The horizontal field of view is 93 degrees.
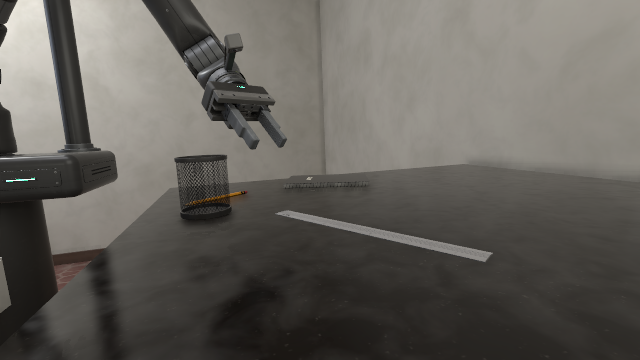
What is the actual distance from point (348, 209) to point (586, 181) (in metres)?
0.568

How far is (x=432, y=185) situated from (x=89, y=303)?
64.1 cm

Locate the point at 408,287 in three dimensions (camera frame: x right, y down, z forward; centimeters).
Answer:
(7.2, 8.7, 24.7)

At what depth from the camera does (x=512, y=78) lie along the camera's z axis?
35.85 inches

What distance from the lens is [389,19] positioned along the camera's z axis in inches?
59.76

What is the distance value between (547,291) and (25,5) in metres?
2.905

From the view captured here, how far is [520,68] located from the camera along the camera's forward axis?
2.900ft

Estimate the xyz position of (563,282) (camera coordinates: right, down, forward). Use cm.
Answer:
(19.6, 8.3, 24.5)

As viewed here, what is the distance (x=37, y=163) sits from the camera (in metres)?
0.595

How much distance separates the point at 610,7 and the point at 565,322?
2.723ft

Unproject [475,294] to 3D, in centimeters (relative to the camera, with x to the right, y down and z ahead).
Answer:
(11.9, 8.7, 23.2)

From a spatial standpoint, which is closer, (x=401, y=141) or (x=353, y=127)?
(x=401, y=141)

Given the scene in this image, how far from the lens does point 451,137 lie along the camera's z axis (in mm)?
1174

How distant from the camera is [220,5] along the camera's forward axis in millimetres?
2258

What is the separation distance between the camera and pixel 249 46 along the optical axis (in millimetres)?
2355

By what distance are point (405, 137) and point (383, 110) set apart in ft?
0.840

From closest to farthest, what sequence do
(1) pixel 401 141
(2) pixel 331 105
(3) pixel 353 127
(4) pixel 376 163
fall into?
(1) pixel 401 141
(4) pixel 376 163
(3) pixel 353 127
(2) pixel 331 105

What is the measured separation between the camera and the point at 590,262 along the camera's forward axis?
10.95 inches

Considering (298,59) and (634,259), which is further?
(298,59)

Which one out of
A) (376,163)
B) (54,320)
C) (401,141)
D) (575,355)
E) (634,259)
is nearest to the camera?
(575,355)

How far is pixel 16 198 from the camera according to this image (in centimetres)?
59.4

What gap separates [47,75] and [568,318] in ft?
9.104
